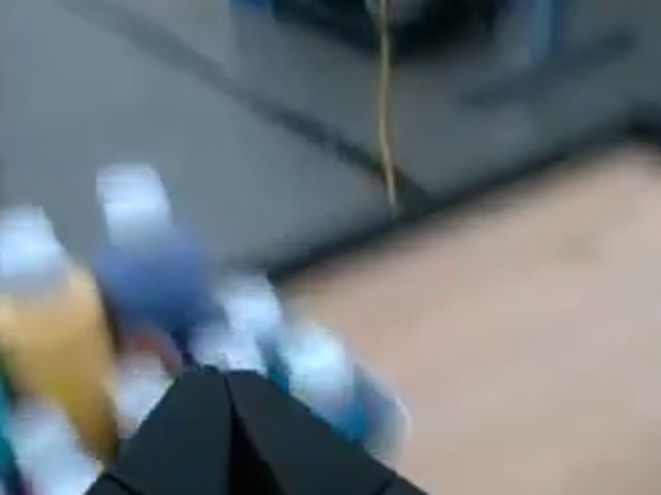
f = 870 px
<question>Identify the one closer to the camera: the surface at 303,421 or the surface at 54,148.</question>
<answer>surface at 303,421</answer>
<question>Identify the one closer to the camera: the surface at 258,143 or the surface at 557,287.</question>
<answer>surface at 557,287</answer>
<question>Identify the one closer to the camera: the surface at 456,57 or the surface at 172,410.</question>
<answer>surface at 172,410</answer>
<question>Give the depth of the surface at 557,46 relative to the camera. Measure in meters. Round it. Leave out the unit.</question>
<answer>3.1</answer>
